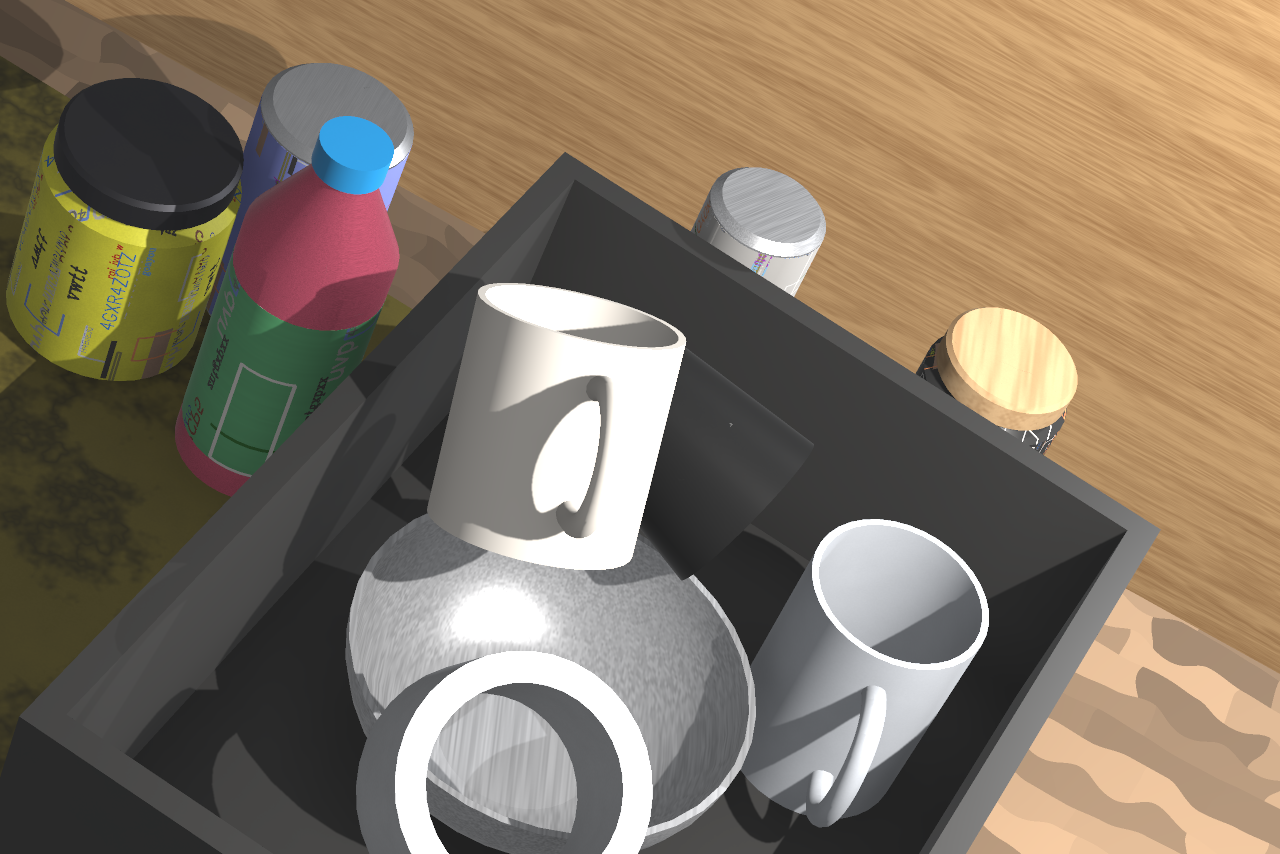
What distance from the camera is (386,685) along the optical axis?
52.00 inches

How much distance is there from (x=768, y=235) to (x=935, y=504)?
13.6 centimetres

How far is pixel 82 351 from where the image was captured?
138.1 cm

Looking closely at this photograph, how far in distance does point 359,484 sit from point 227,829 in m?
0.266

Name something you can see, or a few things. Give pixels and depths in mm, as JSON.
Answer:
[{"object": "mug", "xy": [850, 691], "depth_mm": 1308}, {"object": "bottle", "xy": [292, 306], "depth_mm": 1298}]

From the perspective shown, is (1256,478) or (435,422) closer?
(435,422)

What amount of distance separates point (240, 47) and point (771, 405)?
671 millimetres

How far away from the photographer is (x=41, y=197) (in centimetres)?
134.9

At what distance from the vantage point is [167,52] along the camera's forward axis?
78.92 inches

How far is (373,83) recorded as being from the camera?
139.4 centimetres

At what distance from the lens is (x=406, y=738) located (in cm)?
117.6

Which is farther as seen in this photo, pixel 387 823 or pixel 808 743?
pixel 808 743

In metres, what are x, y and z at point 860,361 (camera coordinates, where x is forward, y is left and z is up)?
(1.383, -0.093, 0.028)

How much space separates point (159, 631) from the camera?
3.901ft

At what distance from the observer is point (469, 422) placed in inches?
48.96

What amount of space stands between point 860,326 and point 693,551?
634 millimetres

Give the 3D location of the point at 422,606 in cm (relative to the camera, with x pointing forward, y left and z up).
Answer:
(134.5, 8.9, -7.4)

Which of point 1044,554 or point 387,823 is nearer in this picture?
point 387,823
